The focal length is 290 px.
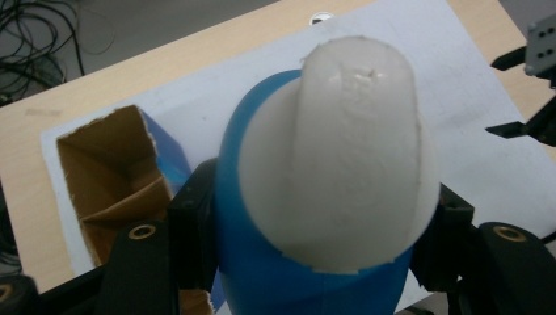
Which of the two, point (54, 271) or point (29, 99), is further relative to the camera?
point (29, 99)

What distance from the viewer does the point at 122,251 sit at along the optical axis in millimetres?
61

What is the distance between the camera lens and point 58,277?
45.6cm

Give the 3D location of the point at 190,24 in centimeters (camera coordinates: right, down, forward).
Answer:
(-40.5, -61.8, 131.1)

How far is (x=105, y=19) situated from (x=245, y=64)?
1197mm

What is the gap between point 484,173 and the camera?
0.48 metres

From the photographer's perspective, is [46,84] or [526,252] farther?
[46,84]

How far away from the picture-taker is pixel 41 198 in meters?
0.48

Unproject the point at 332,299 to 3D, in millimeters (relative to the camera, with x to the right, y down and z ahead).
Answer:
(14, 36, 71)

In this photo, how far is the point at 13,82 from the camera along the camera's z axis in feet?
4.10

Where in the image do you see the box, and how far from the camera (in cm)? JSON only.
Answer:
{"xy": [110, 177], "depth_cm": 41.0}

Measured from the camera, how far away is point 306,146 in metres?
0.06

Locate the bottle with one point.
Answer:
(308, 261)

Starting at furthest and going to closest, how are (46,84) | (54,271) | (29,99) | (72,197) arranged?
(46,84), (29,99), (54,271), (72,197)

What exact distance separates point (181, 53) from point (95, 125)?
0.27 metres

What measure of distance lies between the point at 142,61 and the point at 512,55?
58.6 centimetres

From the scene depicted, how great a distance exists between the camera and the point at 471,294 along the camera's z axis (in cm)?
6.8

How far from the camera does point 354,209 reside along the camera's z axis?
5.8 centimetres

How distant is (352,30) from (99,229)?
516 mm
